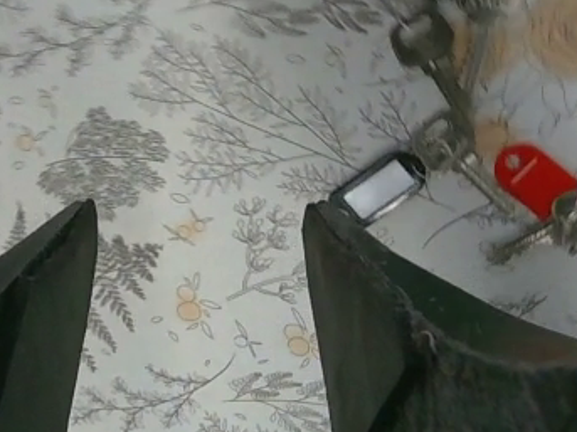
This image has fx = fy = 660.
Is the red-tagged key positioned to the right of the end effector? (yes/no)
=> yes
Does a forward move of 100 mm take the gripper's fingertips past the red-tagged key? (yes/no)
=> yes
